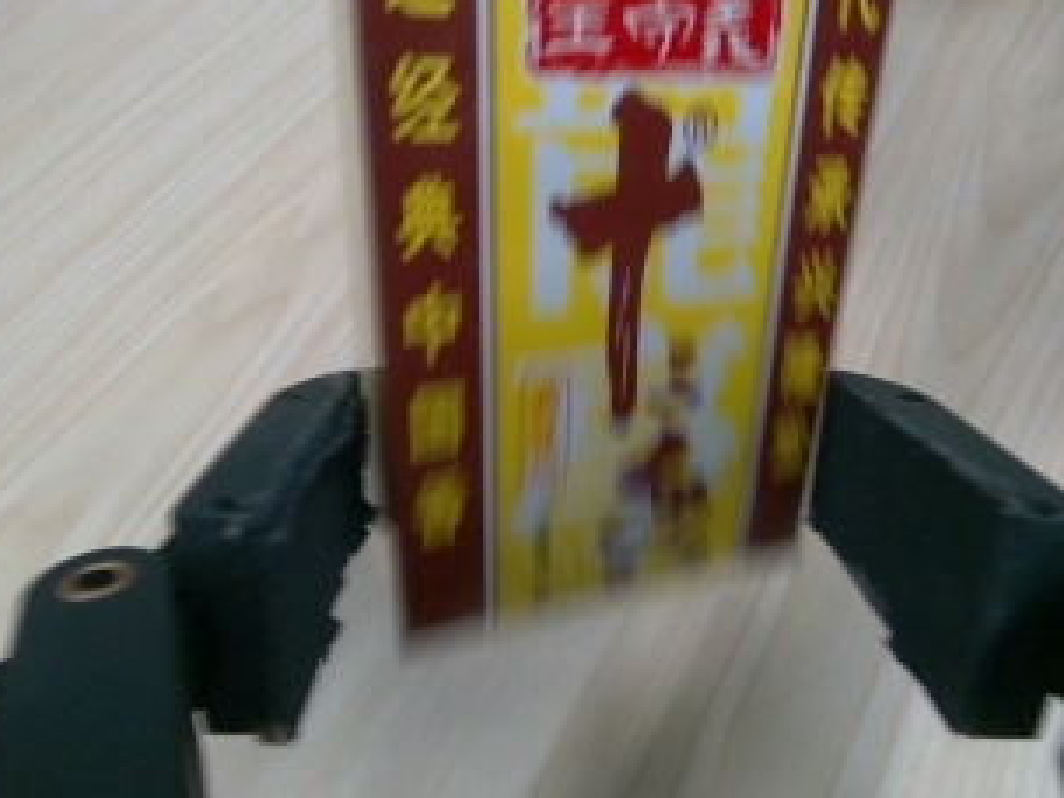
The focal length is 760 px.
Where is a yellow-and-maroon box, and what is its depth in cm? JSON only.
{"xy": [614, 106], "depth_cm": 7.8}
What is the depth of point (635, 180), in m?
0.081
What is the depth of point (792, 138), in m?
0.083
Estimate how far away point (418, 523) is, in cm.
8.8
